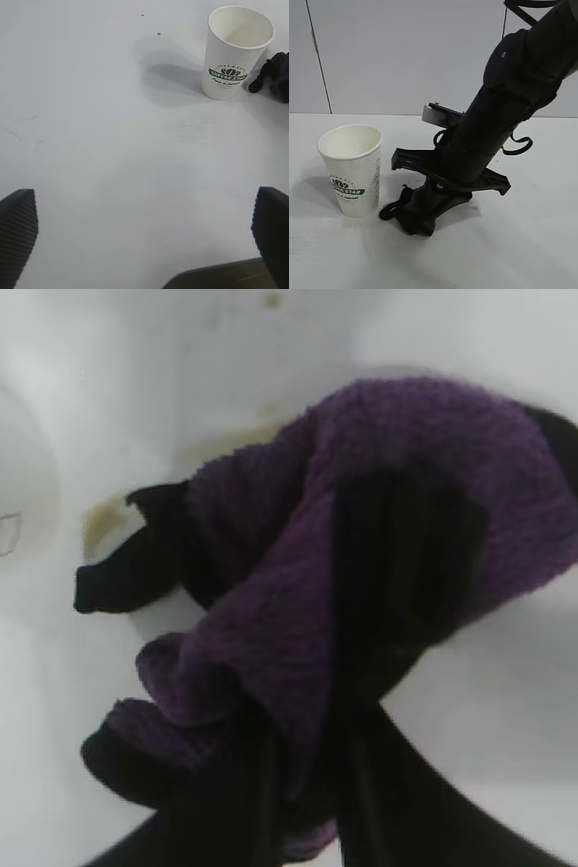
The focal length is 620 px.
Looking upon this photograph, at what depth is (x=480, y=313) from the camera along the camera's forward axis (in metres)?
0.114

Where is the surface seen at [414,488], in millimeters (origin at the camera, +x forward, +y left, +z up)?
(109, -22, 16)

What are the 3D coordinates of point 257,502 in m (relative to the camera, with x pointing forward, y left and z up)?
(0.124, 0.006, 0.015)

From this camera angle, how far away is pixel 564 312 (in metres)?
0.109

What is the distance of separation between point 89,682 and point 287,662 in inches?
3.55

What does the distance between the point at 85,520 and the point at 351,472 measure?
0.082 meters

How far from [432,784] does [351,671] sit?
0.091ft

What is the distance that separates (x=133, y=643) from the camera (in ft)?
0.532

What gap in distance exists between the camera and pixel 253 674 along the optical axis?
10.1 cm

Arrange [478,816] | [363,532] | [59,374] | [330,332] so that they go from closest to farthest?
[478,816], [363,532], [330,332], [59,374]

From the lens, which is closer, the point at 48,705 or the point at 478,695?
the point at 478,695

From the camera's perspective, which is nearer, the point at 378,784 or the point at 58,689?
the point at 378,784

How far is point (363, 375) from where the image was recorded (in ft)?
0.410

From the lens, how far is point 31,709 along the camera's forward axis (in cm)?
18.2

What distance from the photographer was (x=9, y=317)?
157 millimetres

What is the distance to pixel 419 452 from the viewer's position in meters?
0.111

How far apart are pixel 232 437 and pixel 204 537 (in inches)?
1.01

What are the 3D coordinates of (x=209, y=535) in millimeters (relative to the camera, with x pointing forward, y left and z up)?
(130, 17, 9)

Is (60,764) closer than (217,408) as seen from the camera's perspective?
No

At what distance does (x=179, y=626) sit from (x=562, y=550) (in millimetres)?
89

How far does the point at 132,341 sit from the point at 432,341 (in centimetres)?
7.0

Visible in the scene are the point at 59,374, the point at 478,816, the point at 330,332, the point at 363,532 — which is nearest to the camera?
the point at 478,816

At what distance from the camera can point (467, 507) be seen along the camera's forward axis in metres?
0.109
